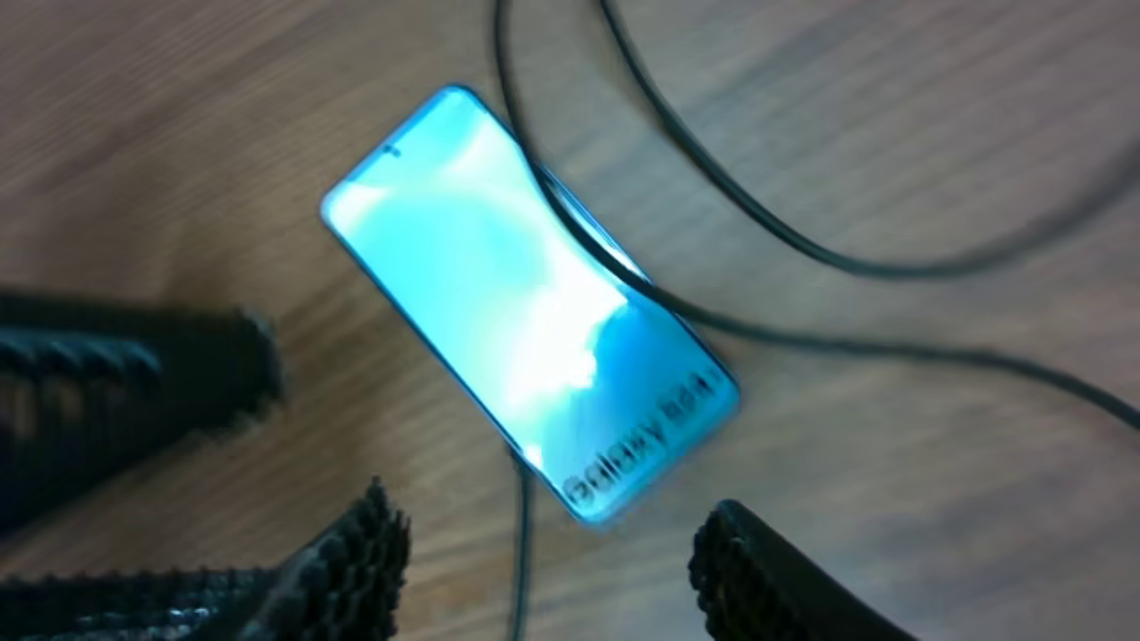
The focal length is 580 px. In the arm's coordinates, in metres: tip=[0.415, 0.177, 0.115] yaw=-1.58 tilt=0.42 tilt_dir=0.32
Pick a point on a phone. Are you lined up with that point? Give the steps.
Phone: pixel (592, 374)
Going straight down, the gripper lands at: (611, 408)
Offset right in the image ≈ -0.007 m
Offset up in the image ≈ 0.011 m
Image right, in the arm's axes = (cos(yaw), sin(yaw)) = (cos(-1.58), sin(-1.58)) = (-0.009, -1.000)
Image up, in the arm's axes = (-sin(yaw), cos(yaw)) = (1.000, -0.009)
Move = offset right × image right + offset up × image up = -0.007 × (-0.009, -1.000) + 0.011 × (1.000, -0.009) = (0.011, 0.007) m
Target = tip + move = (0.415, 0.177) + (0.011, 0.007) = (0.426, 0.184) m
Length of the move = √(0.011² + 0.007²) = 0.013 m
Lined up (within 0.02 m)? 0.013 < 0.02, so yes
